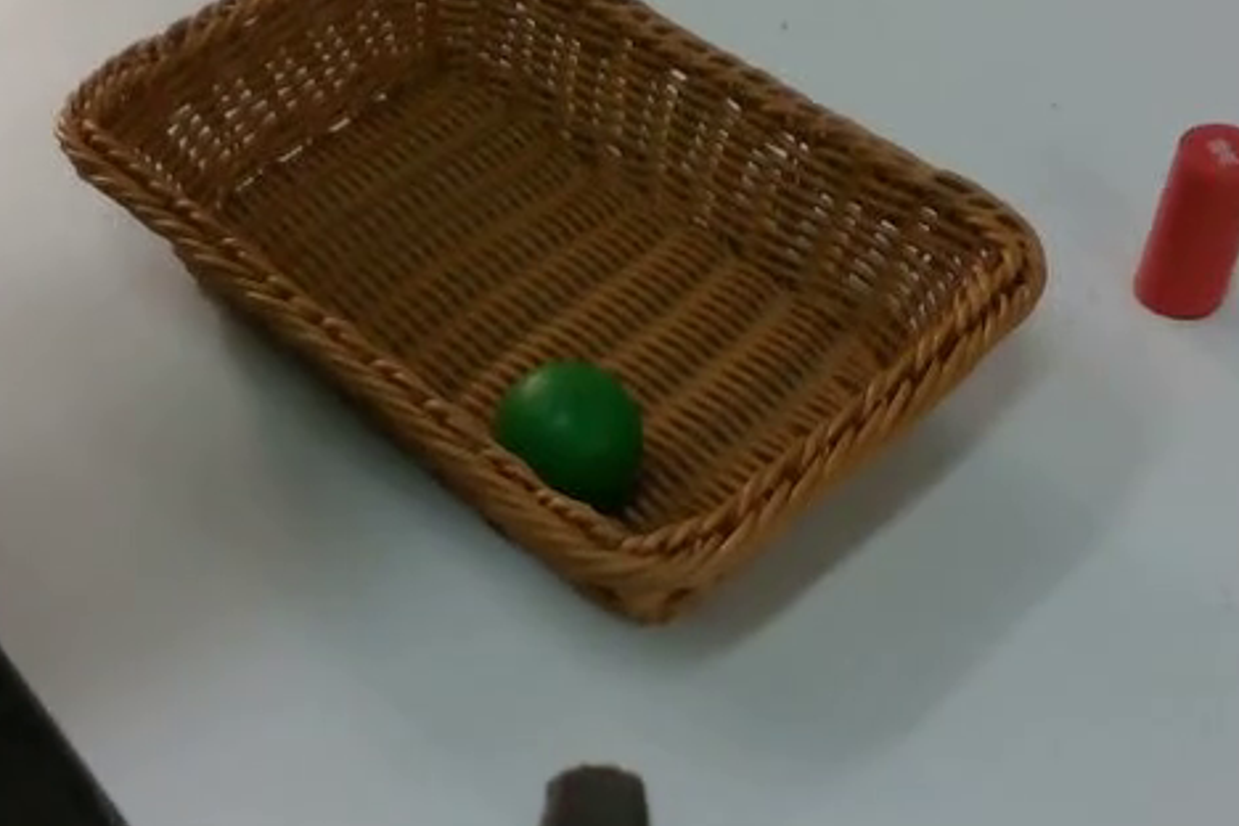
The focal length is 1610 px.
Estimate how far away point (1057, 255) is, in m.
0.568
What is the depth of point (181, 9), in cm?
69.0
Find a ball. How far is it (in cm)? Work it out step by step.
Position in the image: (573, 430)
Opposite edges: (522, 379), (638, 479)
Span in pixels = √((638 - 522)² + (479 - 379)²) = 153 px
Real span ≈ 4.5 cm
Depth = focal length · real span / span in pixels = 1610 · 4.5 / 153 = 47.4 cm
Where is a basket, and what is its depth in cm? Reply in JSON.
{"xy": [758, 93], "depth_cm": 53.6}
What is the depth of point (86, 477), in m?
0.515
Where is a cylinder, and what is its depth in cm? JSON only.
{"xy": [1200, 223], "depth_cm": 51.5}
